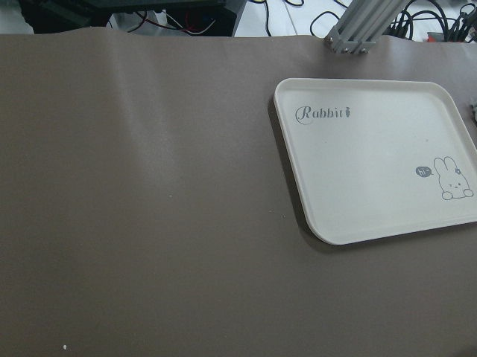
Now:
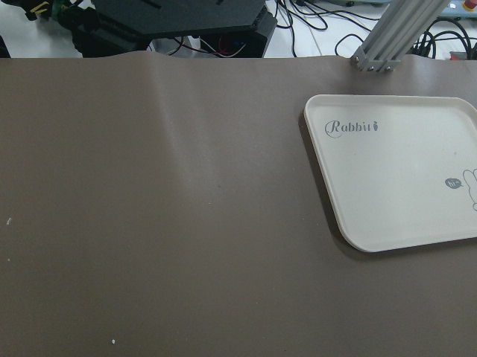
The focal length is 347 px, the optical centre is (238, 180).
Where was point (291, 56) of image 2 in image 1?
[263, 34]
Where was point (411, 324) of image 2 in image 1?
[375, 316]
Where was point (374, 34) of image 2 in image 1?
[350, 12]
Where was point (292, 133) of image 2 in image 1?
[261, 119]
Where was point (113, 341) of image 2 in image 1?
[65, 347]
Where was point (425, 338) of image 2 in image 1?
[389, 329]
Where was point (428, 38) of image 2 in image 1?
[405, 17]
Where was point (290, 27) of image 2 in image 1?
[264, 2]
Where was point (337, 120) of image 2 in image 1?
[308, 106]
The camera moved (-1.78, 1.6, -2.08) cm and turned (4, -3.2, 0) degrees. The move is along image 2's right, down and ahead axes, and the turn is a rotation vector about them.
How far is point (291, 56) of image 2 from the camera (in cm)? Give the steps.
In image 1: (263, 34)
Lens distortion: small
Without the rotation = (263, 34) rotated by (-4, 3.2, 0) degrees = (282, 61)
Shift in x = 282 - 291 = -9 px, too small to triangulate
Depth ≈ 68.0 cm
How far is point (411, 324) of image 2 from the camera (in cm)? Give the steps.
In image 1: (375, 316)
Lens distortion: small
Without the rotation = (375, 316) rotated by (-4, 3.2, 0) degrees = (403, 349)
Shift in y = 349 - 324 = 25 px
Pixels from centre = 349 - 180 = 169 px
Depth = (focal length * move down - pixels from centre * move ahead) / shift = (347 * 1.6 - 169 * (-2.08)) / 25 = (555.2 - (-351.52)) / 25 = 906.72 / 25 = 36.3 cm
